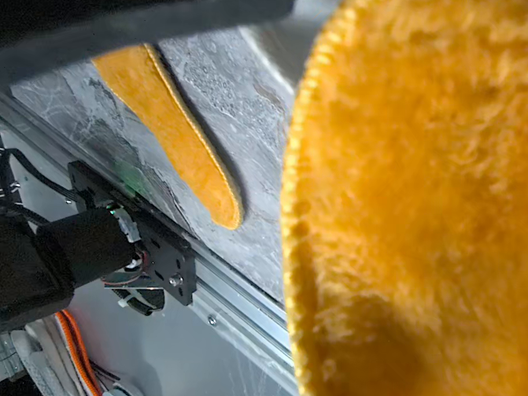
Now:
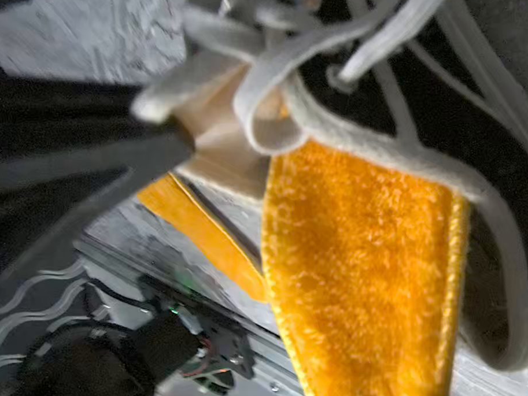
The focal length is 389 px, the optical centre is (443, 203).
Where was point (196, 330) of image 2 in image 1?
[133, 239]
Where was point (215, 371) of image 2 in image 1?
[142, 287]
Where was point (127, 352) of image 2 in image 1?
[45, 243]
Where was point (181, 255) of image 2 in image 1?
[136, 151]
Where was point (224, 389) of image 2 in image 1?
[147, 309]
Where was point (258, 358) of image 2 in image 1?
[201, 285]
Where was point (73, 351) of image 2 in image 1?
out of view
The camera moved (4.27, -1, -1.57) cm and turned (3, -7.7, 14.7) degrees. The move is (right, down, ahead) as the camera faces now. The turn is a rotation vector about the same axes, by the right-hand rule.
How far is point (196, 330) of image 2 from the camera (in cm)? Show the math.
In image 1: (133, 239)
Lens distortion: small, but non-square pixels can throw off triangulation
Estimated depth ≈ 44.2 cm
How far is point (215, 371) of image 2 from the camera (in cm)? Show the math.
In image 1: (142, 287)
Lens distortion: small, but non-square pixels can throw off triangulation
Estimated depth ≈ 46.3 cm
